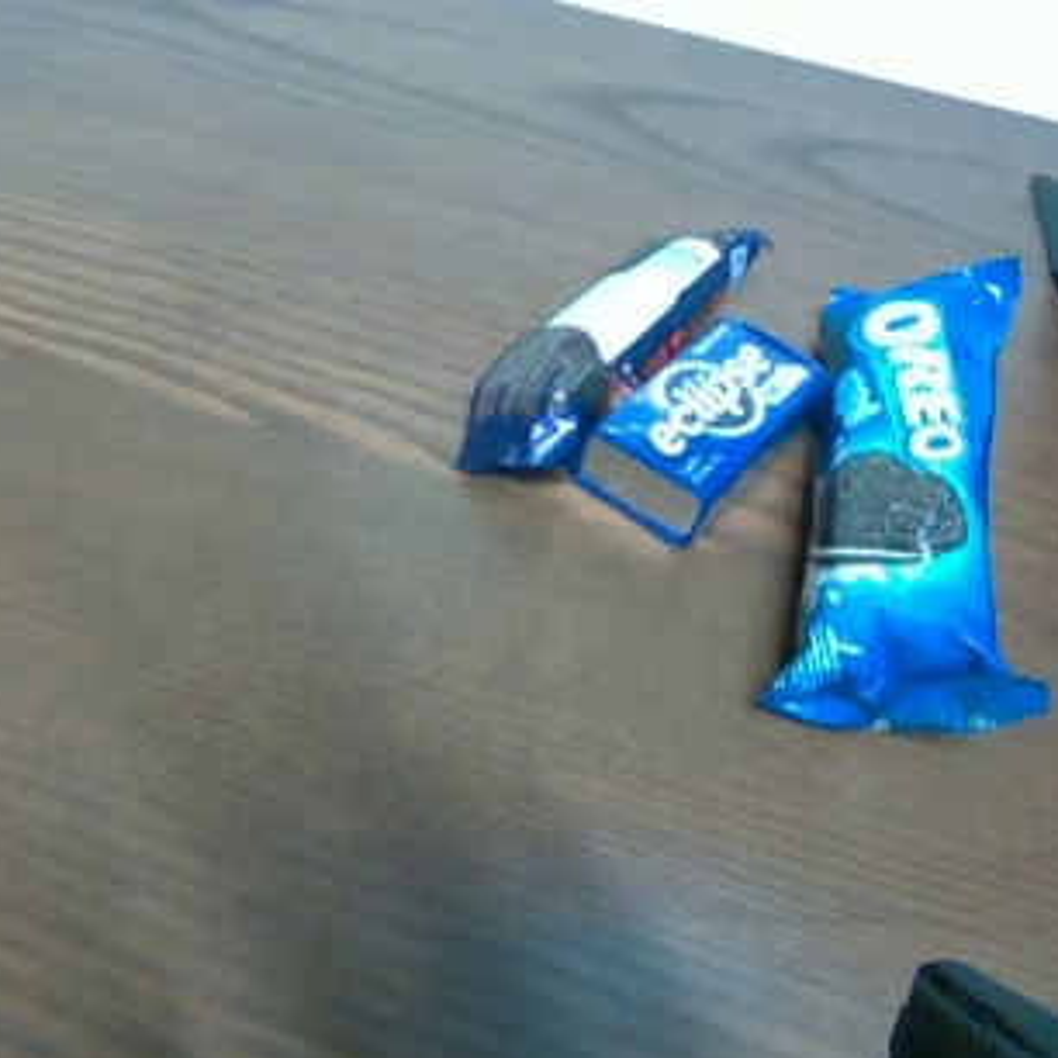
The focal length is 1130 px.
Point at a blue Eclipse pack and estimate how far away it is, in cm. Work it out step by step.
Location: (741, 385)
Edge pixels: (653, 382), (743, 467)
Size in pixels = √((743 - 653)² + (467 - 382)²) = 124 px
Physical size ≈ 3.5 cm
Distance = focal length × physical size / size in pixels = 1130 × 3.5 / 124 = 31.9 cm
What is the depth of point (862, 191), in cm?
45.0
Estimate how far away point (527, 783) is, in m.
0.252
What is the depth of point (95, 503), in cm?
29.1
